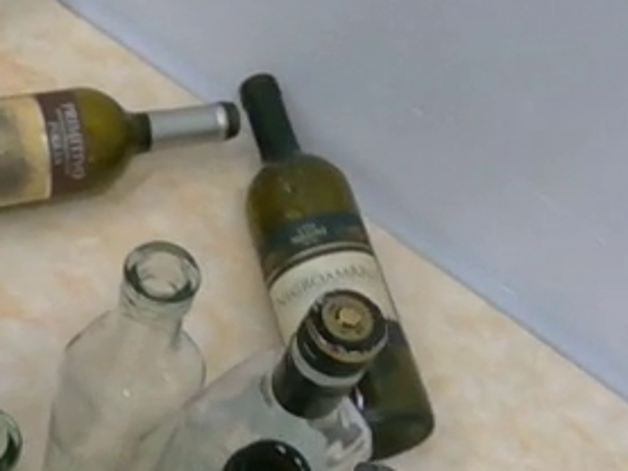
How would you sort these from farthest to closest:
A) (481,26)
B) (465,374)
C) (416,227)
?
(416,227) > (465,374) > (481,26)

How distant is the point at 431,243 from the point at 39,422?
1.070 ft

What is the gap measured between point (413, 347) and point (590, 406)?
0.414 ft

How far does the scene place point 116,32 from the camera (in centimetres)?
80.3

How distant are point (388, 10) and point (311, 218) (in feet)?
0.468

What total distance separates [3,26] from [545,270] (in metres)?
0.449

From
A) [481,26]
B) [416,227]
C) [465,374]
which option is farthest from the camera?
[416,227]

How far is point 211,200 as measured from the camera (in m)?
0.731

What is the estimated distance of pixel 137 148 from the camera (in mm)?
686

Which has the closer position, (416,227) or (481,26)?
(481,26)

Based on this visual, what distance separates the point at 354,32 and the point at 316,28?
0.030 meters

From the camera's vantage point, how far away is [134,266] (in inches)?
14.62

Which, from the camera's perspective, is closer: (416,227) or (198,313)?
(198,313)

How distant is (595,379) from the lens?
73.9 cm

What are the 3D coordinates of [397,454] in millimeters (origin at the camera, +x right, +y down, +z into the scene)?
(52, 143, 655)

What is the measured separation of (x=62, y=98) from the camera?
2.142ft

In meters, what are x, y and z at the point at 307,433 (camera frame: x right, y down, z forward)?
(-0.003, 0.080, 0.399)

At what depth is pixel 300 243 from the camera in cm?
64.7

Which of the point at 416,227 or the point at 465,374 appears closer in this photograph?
the point at 465,374

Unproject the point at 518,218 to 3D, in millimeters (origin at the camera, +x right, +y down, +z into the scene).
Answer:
(132, -9, 718)

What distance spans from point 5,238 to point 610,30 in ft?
1.280

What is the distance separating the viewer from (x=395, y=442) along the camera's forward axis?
1.966 feet

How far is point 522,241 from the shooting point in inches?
28.55
